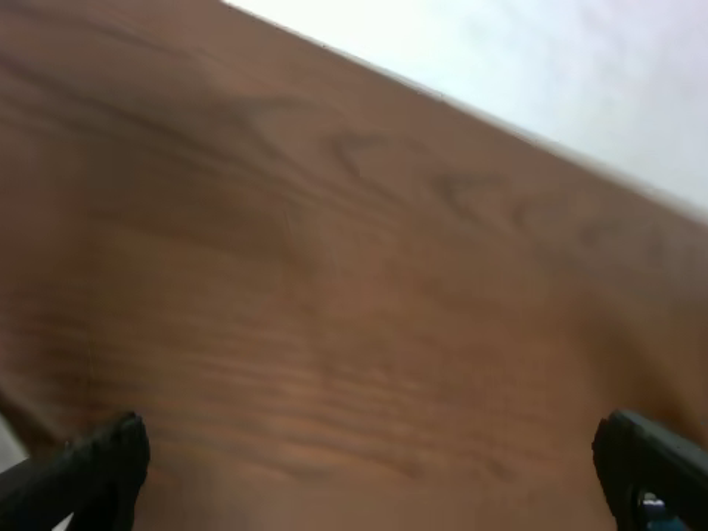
Out of the spot at pixel column 2, row 112 and the white wall at column 606, row 74, which is closer in? Measured from the camera, the closer of the spot at pixel column 2, row 112 and the white wall at column 606, row 74 is the spot at pixel column 2, row 112.
Could you check which is nearer to the camera, the spot at pixel column 444, row 188 or the spot at pixel column 93, row 148? The spot at pixel column 444, row 188 and the spot at pixel column 93, row 148 differ in depth, and the closer of them is the spot at pixel column 93, row 148.
Tell me the distance from the camera to the spot at pixel column 435, row 196. The distance from the camera to the spot at pixel column 435, row 196 is 0.435 metres.
Depth to the spot at pixel column 707, row 419, please. The camera is separated from the spot at pixel column 707, row 419 by 0.532 metres.
is the camera less than 0.1 metres away from the spot at pixel column 18, row 339
(Y/N) N
Tell me how far it is between the white wall at column 606, row 74 and the spot at pixel column 93, row 148. Measured point to point, the white wall at column 606, row 74 and the spot at pixel column 93, row 148 are 0.434 metres apart.
The spot at pixel column 707, row 419 from the spot at pixel column 77, row 111, distance? The real-world distance between the spot at pixel column 707, row 419 and the spot at pixel column 77, row 111 is approximately 0.684 metres.
Determine the distance from the spot at pixel column 435, row 196 to the spot at pixel column 18, row 339. Straight-line distance, the spot at pixel column 435, row 196 to the spot at pixel column 18, row 339: 0.324 metres.
